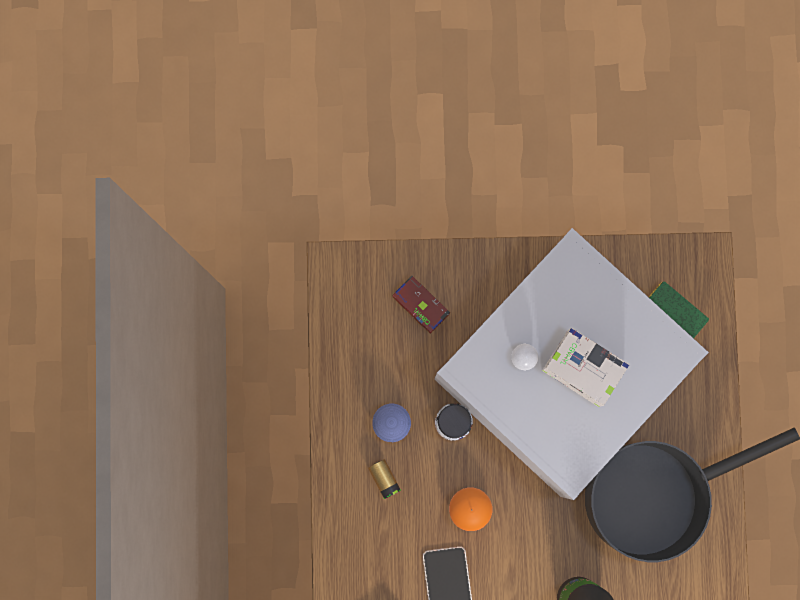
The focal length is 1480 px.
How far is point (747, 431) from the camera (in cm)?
335.7
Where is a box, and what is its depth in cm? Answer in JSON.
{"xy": [585, 367], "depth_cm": 233.4}
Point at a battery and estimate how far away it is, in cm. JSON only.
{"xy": [384, 479], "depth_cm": 254.3}
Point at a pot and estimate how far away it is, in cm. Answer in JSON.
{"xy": [660, 497], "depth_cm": 256.8}
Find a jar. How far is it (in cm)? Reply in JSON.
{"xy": [453, 421], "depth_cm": 249.1}
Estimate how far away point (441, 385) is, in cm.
258.4
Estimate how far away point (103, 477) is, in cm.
200.4
